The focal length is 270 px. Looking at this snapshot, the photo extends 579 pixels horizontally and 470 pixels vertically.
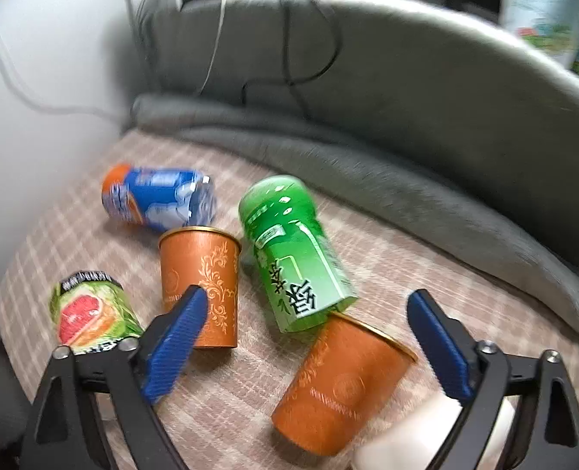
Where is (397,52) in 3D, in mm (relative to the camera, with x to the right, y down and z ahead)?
(88, -149, 169)

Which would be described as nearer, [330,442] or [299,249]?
[330,442]

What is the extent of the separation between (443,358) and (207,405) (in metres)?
0.181

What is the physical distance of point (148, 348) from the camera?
0.238 ft

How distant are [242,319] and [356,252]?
4.70 inches

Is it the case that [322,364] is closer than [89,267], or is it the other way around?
[322,364]

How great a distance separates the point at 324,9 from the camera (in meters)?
0.170

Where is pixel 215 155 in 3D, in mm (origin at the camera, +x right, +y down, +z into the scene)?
(-99, -104, 333)

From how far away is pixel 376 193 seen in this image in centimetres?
24.4

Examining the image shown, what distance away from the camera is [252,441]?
6.15 inches

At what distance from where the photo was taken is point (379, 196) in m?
0.244

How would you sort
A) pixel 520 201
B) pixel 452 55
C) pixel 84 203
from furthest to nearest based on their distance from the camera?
pixel 84 203 > pixel 520 201 > pixel 452 55

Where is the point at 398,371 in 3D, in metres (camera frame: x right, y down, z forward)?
(0.063, 0.082, 0.133)

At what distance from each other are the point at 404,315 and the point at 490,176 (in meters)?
0.154

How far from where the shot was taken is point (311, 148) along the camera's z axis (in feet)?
0.867

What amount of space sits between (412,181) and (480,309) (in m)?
0.141

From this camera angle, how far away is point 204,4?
0.227 meters

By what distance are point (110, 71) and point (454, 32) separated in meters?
0.531

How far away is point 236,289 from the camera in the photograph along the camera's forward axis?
7.79 inches

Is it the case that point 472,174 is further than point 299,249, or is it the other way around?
point 472,174

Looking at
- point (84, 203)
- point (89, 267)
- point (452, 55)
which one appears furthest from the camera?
point (84, 203)

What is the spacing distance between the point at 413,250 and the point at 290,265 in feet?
0.436

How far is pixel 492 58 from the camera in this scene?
0.121 meters
